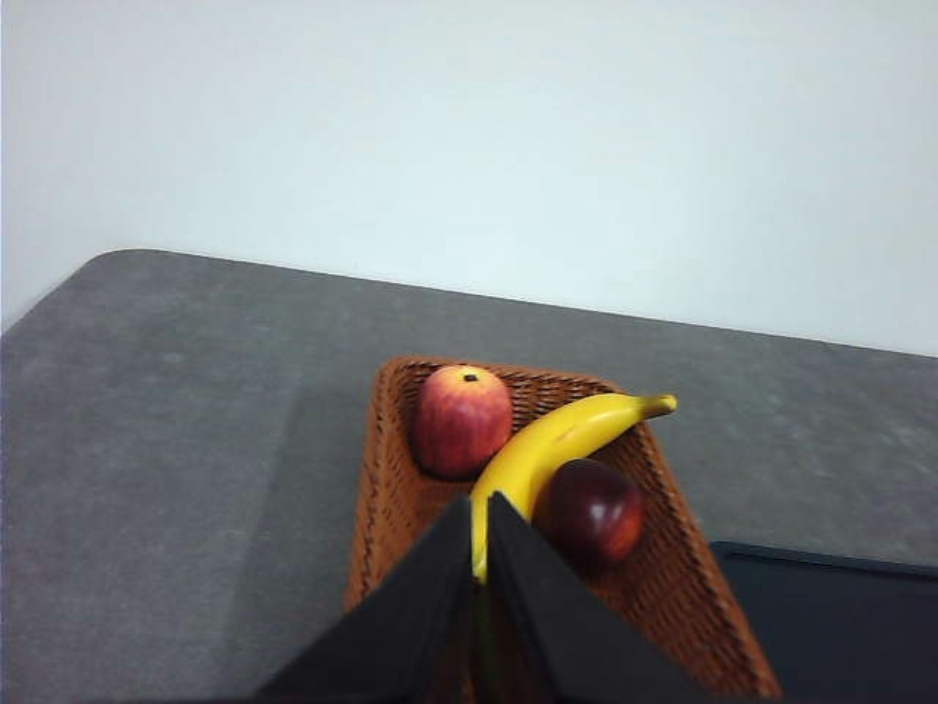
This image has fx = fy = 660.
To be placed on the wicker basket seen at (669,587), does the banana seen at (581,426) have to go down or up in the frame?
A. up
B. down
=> B.
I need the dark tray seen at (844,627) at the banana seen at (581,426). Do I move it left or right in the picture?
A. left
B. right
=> A.
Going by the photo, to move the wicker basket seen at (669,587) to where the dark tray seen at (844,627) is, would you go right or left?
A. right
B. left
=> A.
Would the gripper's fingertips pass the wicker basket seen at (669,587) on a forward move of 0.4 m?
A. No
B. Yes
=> B.
